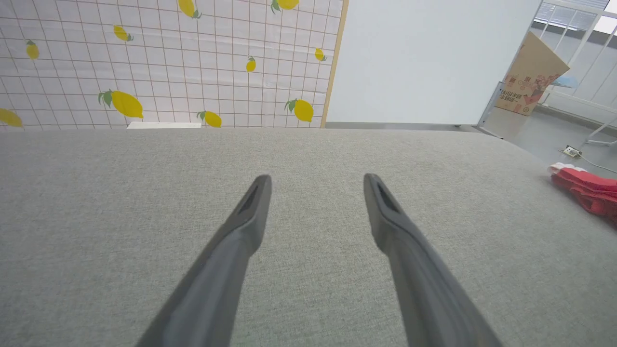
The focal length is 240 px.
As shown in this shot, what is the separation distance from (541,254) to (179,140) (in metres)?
0.46

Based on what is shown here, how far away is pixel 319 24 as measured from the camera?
0.77 metres

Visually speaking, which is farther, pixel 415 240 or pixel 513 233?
pixel 513 233

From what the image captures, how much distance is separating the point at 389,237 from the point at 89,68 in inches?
37.02

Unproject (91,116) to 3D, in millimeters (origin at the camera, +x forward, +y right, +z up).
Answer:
(742, -702, 157)

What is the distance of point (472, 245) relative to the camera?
0.24 meters

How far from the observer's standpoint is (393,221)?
0.09m

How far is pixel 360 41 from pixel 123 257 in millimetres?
1069

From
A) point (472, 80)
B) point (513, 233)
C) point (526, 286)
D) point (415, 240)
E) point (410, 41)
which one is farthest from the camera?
point (472, 80)

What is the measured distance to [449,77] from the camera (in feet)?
4.01

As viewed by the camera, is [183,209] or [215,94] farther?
[215,94]

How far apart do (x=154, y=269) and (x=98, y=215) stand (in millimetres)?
83

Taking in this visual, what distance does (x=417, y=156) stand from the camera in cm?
38.2

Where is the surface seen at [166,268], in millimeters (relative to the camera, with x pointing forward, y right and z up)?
(171, -104, -77)

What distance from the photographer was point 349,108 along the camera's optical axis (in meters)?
1.16

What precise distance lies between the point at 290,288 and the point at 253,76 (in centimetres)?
76.9

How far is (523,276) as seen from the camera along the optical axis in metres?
0.21

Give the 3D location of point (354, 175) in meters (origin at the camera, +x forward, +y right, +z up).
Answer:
(0.304, 0.060, -0.013)

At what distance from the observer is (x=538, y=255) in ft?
0.78

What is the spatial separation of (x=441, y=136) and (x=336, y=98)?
0.68 metres

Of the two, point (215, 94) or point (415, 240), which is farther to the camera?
point (215, 94)

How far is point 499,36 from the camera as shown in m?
1.16

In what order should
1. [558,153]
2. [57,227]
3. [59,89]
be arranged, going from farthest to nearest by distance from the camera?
[558,153] → [59,89] → [57,227]
